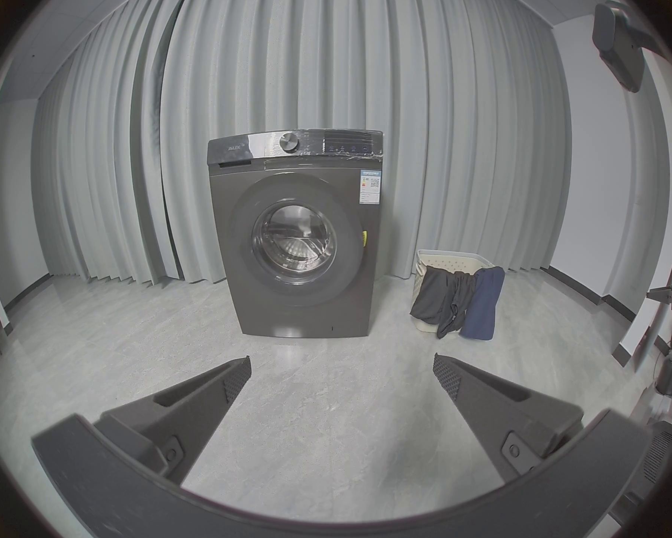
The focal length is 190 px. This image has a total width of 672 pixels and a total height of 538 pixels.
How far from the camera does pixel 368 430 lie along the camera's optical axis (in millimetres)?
498

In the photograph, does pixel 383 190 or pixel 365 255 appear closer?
pixel 365 255

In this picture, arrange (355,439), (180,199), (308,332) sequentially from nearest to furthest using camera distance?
(355,439)
(308,332)
(180,199)

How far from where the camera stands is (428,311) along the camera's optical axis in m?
0.75

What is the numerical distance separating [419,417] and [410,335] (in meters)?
0.41

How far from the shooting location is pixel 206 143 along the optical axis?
0.95 meters

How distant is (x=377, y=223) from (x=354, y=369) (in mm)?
563

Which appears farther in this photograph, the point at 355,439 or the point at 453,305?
the point at 453,305

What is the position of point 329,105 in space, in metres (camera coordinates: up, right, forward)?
(0.944, -0.041, 0.907)

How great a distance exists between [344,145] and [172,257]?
142.8 centimetres

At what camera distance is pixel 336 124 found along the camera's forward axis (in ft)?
3.16

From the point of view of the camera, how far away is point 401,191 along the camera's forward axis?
1.17 m

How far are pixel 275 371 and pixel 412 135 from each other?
56.45 inches

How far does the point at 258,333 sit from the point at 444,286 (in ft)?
2.74

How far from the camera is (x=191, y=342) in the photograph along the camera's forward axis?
2.568ft

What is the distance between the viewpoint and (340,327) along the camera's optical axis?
0.83 meters

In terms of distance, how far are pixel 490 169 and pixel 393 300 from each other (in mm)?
1161

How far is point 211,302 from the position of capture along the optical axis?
1.09 meters

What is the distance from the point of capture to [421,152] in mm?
996

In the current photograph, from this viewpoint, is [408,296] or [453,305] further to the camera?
[408,296]

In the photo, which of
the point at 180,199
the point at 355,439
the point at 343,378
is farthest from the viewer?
the point at 180,199

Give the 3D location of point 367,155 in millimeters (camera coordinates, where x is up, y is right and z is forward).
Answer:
(347, 97, 536)

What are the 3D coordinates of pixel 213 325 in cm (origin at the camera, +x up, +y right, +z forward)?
(-30.2, -64.7, 91.0)
